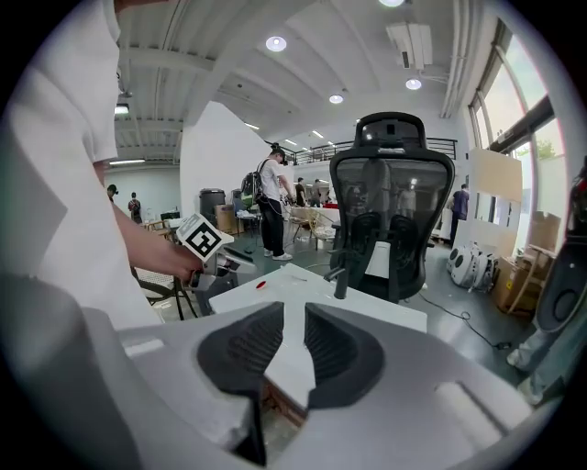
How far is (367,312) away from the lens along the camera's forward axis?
384 mm

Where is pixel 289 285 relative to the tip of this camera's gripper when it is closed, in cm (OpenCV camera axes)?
(-1.3, 15.1, 43.0)

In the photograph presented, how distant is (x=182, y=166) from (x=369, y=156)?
10.401 feet

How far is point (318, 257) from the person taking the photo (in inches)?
79.67

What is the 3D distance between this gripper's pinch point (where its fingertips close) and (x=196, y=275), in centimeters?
26.4

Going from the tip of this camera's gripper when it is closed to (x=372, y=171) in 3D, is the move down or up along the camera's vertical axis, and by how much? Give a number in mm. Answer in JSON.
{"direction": "up", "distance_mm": 312}

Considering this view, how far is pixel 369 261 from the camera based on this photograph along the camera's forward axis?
0.56 meters

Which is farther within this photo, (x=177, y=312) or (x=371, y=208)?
(x=177, y=312)

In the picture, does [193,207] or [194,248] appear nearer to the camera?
[194,248]

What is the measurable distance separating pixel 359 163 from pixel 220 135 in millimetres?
3712

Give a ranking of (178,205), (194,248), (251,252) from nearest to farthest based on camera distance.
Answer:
(194,248)
(251,252)
(178,205)

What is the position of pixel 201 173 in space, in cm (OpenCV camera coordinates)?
(-201.4, -132.3, 252.8)

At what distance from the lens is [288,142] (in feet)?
20.20

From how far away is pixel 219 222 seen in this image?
9.144 ft

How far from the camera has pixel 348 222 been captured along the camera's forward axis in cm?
65.9

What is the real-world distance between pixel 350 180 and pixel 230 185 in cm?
345.0

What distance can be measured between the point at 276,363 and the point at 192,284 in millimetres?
267

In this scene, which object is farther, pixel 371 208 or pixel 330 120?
pixel 330 120

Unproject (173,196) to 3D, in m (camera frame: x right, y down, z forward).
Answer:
(-3.773, -1.194, 3.447)

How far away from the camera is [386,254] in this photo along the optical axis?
51.8 cm

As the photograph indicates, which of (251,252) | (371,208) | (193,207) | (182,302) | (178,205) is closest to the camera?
(371,208)

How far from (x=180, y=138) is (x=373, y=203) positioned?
14.614 ft

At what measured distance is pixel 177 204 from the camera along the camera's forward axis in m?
3.55

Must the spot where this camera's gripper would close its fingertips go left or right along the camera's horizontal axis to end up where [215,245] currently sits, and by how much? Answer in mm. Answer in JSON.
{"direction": "left", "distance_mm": 153}

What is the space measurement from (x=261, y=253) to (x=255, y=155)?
3.29 metres

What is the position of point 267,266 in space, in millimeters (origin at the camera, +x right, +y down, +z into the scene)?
(-355, 415, 1773)

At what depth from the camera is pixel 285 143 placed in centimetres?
625.5
